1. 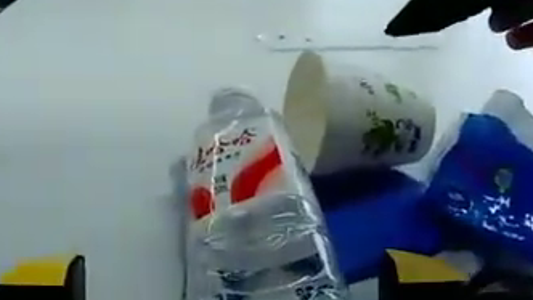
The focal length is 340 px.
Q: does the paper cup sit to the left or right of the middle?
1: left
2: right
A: 2: right
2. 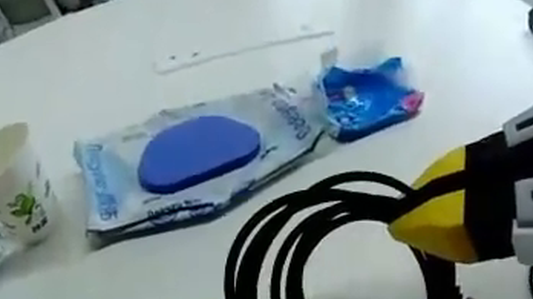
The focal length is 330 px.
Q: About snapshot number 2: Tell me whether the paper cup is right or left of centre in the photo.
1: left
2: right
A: 1: left
